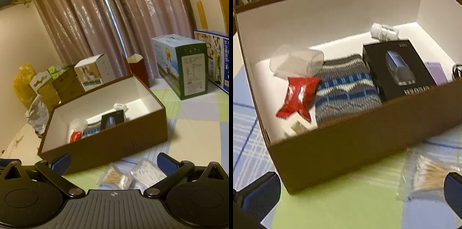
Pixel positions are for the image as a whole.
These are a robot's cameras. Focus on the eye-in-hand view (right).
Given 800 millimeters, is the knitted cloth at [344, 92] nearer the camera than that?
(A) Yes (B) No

A

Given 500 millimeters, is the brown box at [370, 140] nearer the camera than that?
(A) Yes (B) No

A

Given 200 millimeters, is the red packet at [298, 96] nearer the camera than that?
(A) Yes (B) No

B

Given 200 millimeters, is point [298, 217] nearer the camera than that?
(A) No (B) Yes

A

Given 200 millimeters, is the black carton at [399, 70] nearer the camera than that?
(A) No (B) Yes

A

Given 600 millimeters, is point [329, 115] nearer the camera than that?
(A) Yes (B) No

A

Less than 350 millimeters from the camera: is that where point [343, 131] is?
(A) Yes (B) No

A

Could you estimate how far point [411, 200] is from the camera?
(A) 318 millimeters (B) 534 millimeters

A

